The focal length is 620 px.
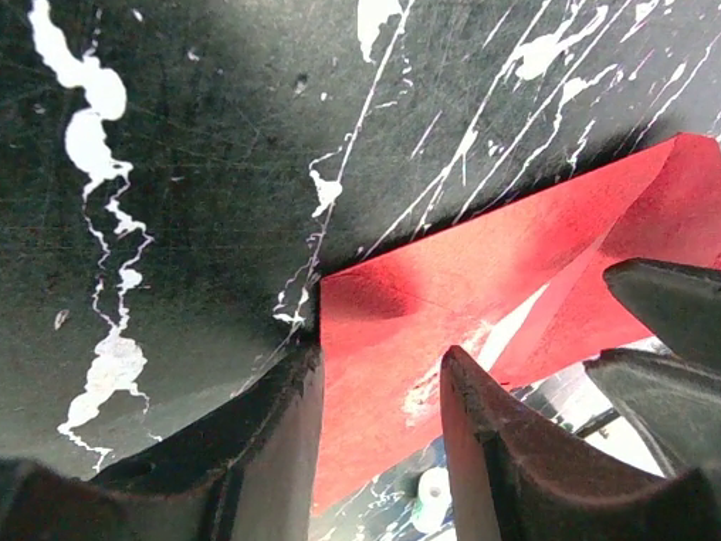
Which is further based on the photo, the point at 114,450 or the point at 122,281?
the point at 114,450

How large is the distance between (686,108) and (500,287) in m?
0.070

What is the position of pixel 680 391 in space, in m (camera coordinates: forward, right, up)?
(0.151, 0.081, -0.031)

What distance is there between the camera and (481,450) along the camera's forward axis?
0.082m

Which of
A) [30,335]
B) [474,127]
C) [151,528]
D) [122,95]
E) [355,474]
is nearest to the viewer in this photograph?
[151,528]

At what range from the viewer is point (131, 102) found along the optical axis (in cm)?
7.5

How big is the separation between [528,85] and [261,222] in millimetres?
57

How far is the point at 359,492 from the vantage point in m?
0.291

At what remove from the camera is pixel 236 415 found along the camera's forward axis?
0.314 feet

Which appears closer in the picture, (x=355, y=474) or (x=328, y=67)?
(x=328, y=67)

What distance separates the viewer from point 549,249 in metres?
0.174

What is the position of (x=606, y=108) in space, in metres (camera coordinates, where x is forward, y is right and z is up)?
(0.138, 0.057, 0.037)

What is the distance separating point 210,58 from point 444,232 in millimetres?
74

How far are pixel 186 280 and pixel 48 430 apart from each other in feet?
0.139

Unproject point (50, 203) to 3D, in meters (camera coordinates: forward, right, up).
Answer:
(0.079, -0.039, 0.008)

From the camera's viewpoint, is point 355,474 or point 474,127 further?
point 355,474

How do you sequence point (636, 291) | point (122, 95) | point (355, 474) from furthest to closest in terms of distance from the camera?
1. point (355, 474)
2. point (636, 291)
3. point (122, 95)

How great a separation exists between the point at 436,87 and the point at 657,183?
0.358 feet

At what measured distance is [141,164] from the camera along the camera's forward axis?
0.083 metres

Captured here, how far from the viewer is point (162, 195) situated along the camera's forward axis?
0.290 ft

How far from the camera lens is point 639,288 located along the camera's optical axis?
0.176m

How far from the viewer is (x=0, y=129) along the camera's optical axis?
69 mm

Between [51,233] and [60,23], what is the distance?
30 mm
